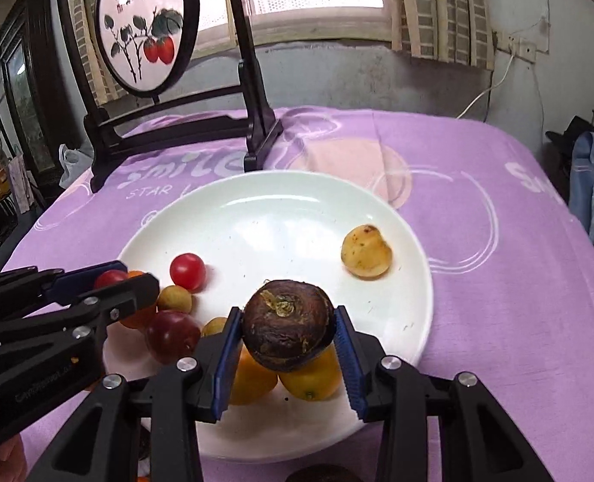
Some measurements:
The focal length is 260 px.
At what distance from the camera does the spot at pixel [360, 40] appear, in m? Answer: The spot at pixel [360, 40] sits about 0.674 metres away.
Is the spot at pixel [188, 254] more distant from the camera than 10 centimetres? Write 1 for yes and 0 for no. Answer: 1
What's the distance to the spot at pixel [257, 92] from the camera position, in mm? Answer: The spot at pixel [257, 92] sits about 312 millimetres away.
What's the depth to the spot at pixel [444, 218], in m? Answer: 0.222 metres, roughly.
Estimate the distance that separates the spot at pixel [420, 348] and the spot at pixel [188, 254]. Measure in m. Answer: Straight line: 0.176 metres.
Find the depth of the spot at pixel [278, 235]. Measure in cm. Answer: The depth is 24.0 centimetres.
